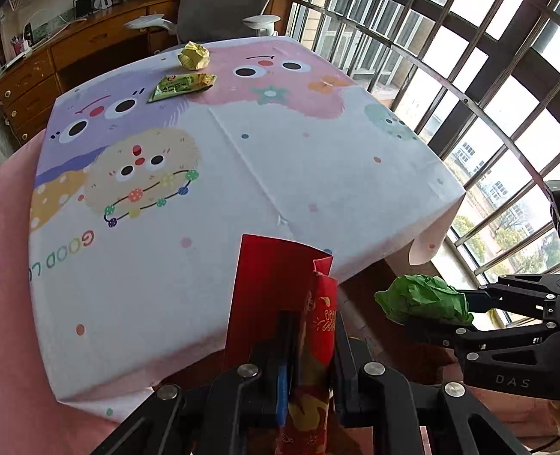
point [103, 159] or point [128, 97] nearer to camera
(1) point [103, 159]
(2) point [128, 97]
(1) point [103, 159]

Next: depth of point [347, 82] minus depth of point [137, 368].
(1) 14.3 centimeters
(2) 23.3 centimeters
(3) 37.9 centimeters
(4) 8.7 centimeters
(3) 37.9 centimeters

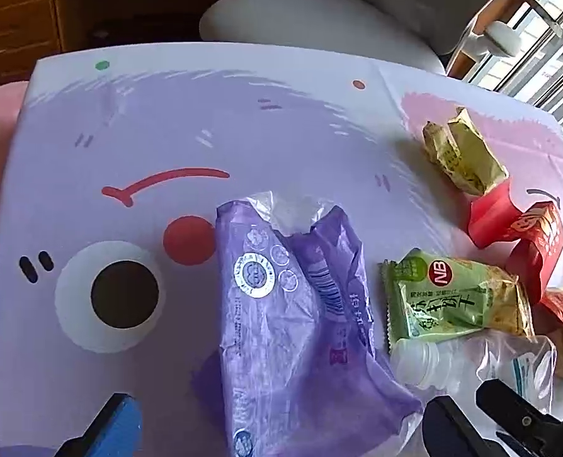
point [303, 358] or point [240, 450] nearer to camera
(1) point [303, 358]
(2) point [240, 450]
(2) point [240, 450]

Next: depth of point [266, 61] minus depth of point [193, 120].
(1) 9.4 centimeters
(2) 6.3 centimeters
(2) 6.3 centimeters

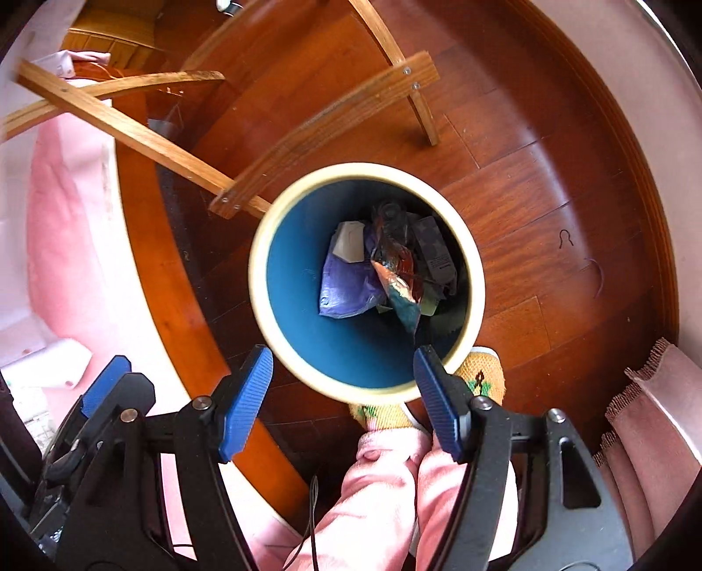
point [492, 163] or point [137, 441] nearer to camera
(1) point [492, 163]
(2) point [137, 441]
(2) point [137, 441]

Next: depth of point [449, 124] minus depth of point [318, 133].
(1) 8.5 centimeters
(2) 4.6 centimeters
(1) 8.5 centimeters

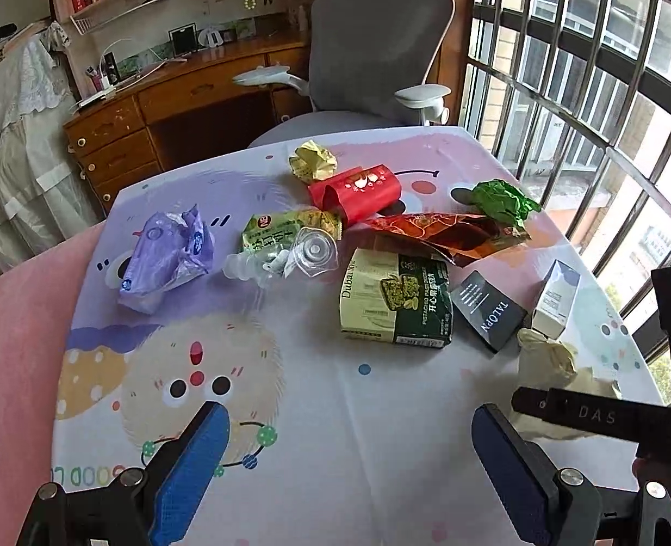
point [198, 361] or point [197, 138] nearer to camera
(1) point [197, 138]
(2) point [198, 361]
(2) point [198, 361]

Next: depth of point [328, 447] minus depth of point [346, 505].
(1) 3.8 centimeters
(2) 11.2 centimeters
(3) 19.4 centimeters
(4) 6.5 centimeters
(1) 3.8 centimeters

